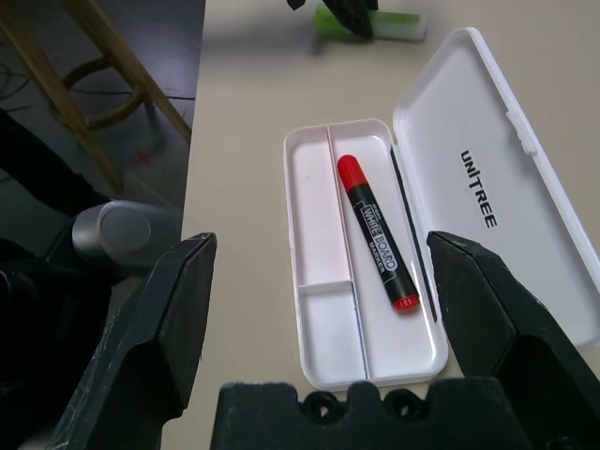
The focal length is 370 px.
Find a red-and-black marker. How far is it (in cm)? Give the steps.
Position in the image: (381, 233)
Endpoints: (347, 155), (410, 313)
Size in the image = sqrt((410 - 347)**2 + (313 - 155)**2) = 170 px
Real size ~ 12.5 cm
Distance = focal length * real size / size in the image = 370 * 12.5 / 170 = 27.2 cm
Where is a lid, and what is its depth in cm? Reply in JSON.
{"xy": [470, 158], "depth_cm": 22.4}
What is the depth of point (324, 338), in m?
0.233
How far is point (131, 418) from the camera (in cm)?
7.3
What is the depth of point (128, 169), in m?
1.333
